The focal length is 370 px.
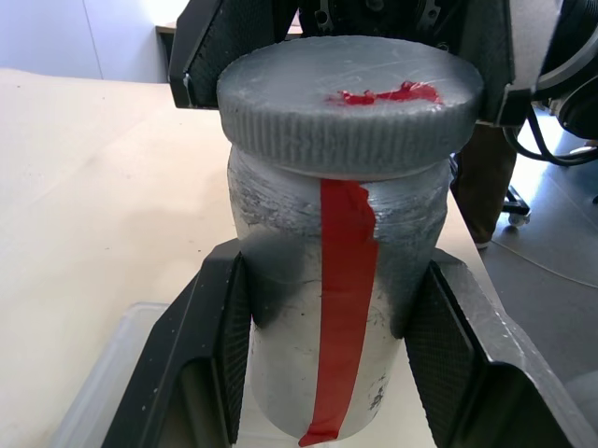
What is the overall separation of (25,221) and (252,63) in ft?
1.139

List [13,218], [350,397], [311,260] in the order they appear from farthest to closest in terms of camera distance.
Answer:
1. [13,218]
2. [350,397]
3. [311,260]

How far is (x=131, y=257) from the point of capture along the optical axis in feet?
0.940

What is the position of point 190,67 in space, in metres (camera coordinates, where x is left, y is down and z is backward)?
(0.019, -0.027, -0.062)

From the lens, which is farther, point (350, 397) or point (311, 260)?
point (350, 397)

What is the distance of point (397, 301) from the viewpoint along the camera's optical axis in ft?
0.240

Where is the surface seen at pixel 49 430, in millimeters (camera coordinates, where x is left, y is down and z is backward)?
(122, 100, -177)

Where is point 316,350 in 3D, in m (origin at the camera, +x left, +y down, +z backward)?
(-0.003, 0.026, -0.078)

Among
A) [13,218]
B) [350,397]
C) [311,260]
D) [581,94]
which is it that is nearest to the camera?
[311,260]

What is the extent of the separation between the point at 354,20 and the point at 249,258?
0.287 feet

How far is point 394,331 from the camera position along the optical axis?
8.1 centimetres

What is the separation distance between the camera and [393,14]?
112mm

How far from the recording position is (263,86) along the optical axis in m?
0.061

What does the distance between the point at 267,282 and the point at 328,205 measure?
0.023 meters

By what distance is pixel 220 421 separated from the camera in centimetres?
6.7

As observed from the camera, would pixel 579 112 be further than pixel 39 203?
No

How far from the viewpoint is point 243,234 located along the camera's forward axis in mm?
74

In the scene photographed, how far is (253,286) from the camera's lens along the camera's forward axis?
0.262 ft

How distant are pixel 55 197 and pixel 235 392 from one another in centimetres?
36.9

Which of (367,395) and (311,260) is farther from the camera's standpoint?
(367,395)

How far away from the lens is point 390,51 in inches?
2.91

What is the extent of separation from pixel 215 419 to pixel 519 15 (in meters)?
0.089
